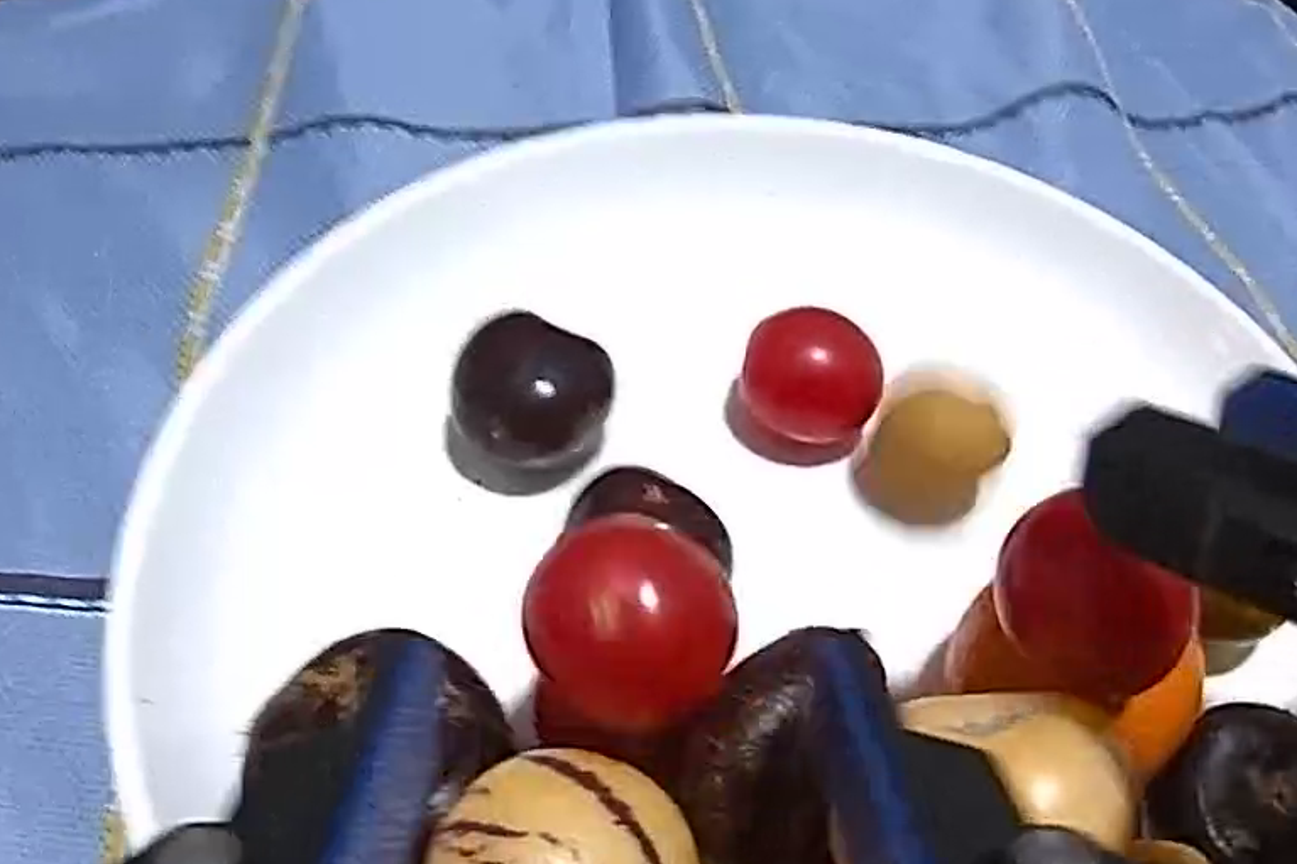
Operator: If the robot must leave behind whichever item appears nearer the top of the photo, which of the tan ball at pixel (930, 448) or the red ball at pixel (631, 617) does it take?
Robot: the red ball
Operator: With the origin at the red ball at pixel (631, 617) and x increasing to the left in the image, is the tan ball at pixel (930, 448)'s x coordinate positive or negative?
Robot: negative
Operator: Should I advise someone starting from the tan ball at pixel (930, 448) to search to the right in the image for the red ball at pixel (631, 617)?
Robot: no
